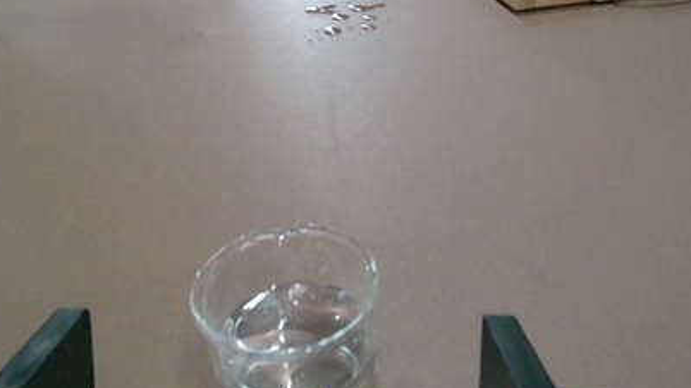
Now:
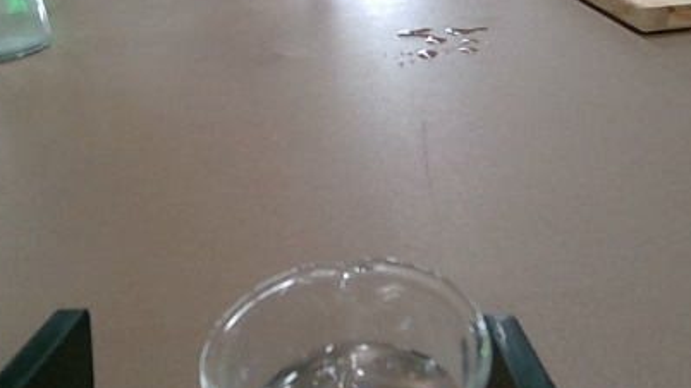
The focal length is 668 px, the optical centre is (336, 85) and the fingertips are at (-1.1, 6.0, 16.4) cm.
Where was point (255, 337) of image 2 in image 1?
[223, 282]
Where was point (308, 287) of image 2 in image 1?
[255, 247]
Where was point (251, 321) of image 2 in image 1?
[220, 272]
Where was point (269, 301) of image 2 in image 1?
[229, 258]
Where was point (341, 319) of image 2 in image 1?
[280, 267]
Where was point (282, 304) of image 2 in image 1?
[239, 260]
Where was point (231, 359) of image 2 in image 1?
[209, 297]
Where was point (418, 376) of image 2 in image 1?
[333, 303]
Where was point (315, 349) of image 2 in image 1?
[263, 288]
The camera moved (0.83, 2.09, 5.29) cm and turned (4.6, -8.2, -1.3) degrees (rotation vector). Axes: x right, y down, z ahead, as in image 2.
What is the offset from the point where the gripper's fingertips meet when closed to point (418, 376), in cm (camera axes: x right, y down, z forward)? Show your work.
Same point in image 1: (333, 303)
Lens distortion: small
Corrected for the turn = (333, 303) rotated by (-4.6, 8.2, 1.3) degrees = (425, 367)
Parallax in y = 367 - 376 = -9 px, too small to triangulate
Depth by eye ≈ 17.3 cm
Right of the camera = (x - centre x) · depth / focal length = (418 - 336) · 17.3 / 668 = 2.1 cm
Down from the camera = (y - centre y) · depth / focal length = (376 - 85) · 17.3 / 668 = 7.5 cm
From the fingertips = (right, down, depth) - fingertips = (2.1, 7.5, 17.3) - (-1.1, 6.0, 16.4) = (3.2, 1.5, 0.9) cm
Would the fingertips close on that exact spot? maybe
